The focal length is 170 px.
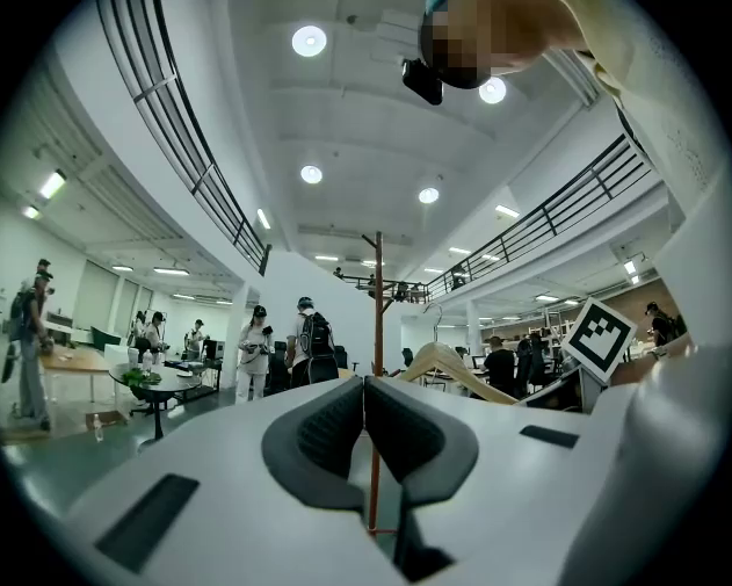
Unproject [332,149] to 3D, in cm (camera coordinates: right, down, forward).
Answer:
(-98.8, -428.0, 429.5)

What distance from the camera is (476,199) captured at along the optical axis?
16.944 ft

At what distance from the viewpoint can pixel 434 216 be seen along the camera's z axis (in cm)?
648.2

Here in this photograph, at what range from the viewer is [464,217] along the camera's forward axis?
19.777 ft

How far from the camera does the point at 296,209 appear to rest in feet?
21.162

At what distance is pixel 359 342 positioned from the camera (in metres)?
5.032

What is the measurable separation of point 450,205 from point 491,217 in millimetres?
1768

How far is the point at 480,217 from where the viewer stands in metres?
5.865

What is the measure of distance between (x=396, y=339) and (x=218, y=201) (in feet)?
18.598

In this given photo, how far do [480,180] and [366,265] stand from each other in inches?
272.46

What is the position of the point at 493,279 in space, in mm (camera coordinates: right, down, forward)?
(3351, -366, 4020)

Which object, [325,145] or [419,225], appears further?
[419,225]

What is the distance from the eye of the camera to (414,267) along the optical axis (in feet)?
31.091

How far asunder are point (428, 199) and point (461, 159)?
1709 mm

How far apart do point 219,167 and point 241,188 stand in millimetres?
1060

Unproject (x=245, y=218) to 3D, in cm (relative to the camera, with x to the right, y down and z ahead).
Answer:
(-290.2, -179.6, 354.6)

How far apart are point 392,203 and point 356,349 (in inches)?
210.51

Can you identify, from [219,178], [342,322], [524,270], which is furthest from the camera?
[342,322]

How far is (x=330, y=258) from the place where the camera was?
9.499 m

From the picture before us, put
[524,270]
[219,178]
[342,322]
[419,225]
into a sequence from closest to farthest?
1. [219,178]
2. [524,270]
3. [342,322]
4. [419,225]

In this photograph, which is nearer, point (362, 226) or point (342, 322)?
point (342, 322)

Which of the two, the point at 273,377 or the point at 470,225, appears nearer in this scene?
the point at 273,377

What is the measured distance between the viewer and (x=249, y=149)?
3.081 m
